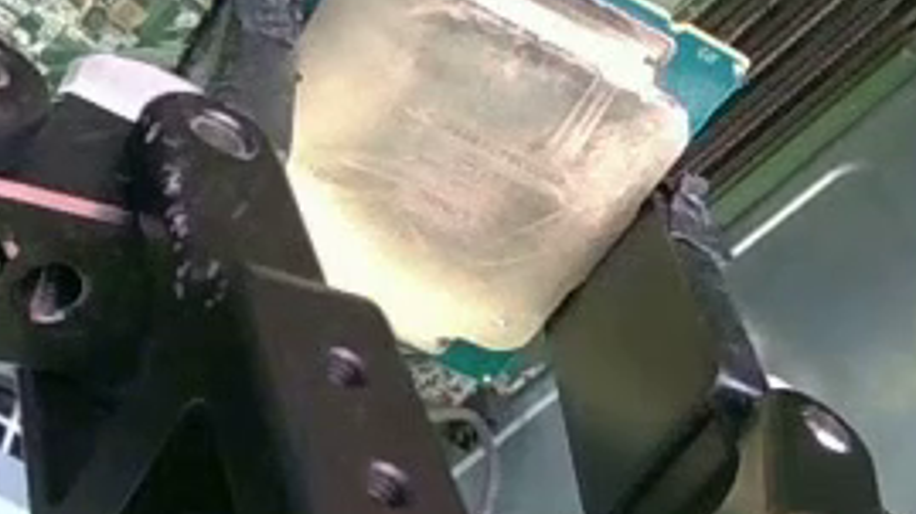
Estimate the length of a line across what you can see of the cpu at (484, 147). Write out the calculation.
True size ≈ 4.2 cm
Edges: (297, 41), (626, 227)
Size in pixels = sqrt((626 - 297)^2 + (227 - 41)^2) = 378 px
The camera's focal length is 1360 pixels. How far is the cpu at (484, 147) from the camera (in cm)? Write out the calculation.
Distance from the camera = focal length * true size / size in pixels = 1360 * 4.2 / 378 = 15.1 cm
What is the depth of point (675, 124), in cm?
14.2
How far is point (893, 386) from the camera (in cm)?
25.4
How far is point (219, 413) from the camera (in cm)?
8.5
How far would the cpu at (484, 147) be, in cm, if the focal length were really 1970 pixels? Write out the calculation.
Distance from the camera = focal length * true size / size in pixels = 1970 * 4.2 / 378 = 21.9 cm
